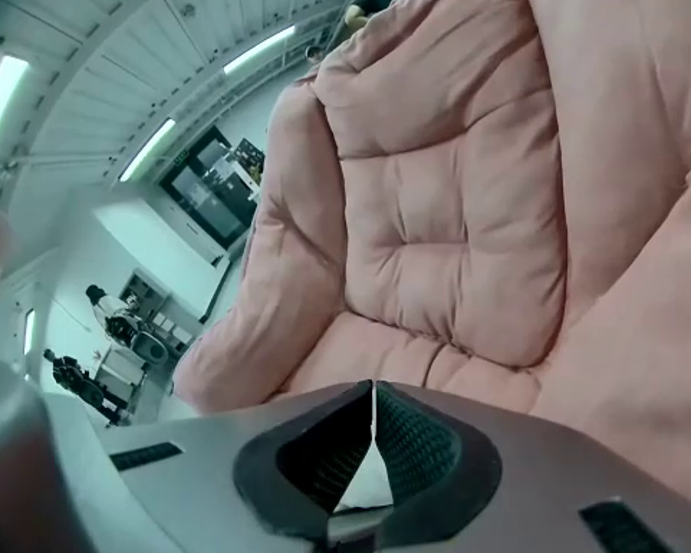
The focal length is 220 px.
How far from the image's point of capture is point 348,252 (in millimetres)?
405

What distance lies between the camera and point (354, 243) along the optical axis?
38.4 cm

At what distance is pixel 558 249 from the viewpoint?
0.142 m

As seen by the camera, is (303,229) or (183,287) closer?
(303,229)

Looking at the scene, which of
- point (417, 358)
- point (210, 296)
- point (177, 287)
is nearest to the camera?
point (417, 358)

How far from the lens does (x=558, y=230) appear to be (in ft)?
0.457

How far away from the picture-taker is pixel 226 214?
4609mm

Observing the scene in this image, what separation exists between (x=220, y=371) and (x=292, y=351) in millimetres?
128

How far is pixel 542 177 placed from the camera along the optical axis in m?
0.139

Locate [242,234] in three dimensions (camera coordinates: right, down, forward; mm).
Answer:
(-2423, -967, 4893)

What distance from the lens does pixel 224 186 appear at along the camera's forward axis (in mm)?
4343

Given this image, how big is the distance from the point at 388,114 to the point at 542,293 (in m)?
0.290

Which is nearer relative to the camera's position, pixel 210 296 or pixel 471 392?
pixel 471 392

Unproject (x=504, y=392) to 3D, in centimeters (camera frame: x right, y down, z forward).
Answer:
(17.2, 13.0, 18.2)

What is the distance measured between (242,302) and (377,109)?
384 mm

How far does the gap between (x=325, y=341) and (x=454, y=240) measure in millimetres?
279

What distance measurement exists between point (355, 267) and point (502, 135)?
29.4 centimetres

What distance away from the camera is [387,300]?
346 mm

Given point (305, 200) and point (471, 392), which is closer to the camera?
point (471, 392)

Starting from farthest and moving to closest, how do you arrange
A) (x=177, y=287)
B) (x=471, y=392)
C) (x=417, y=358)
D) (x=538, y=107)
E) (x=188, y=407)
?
(x=177, y=287) → (x=188, y=407) → (x=417, y=358) → (x=471, y=392) → (x=538, y=107)

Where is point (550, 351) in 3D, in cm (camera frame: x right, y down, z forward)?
(20.6, 7.7, 15.6)

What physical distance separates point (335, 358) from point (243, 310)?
0.183m

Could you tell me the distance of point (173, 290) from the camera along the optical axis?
9.407 feet
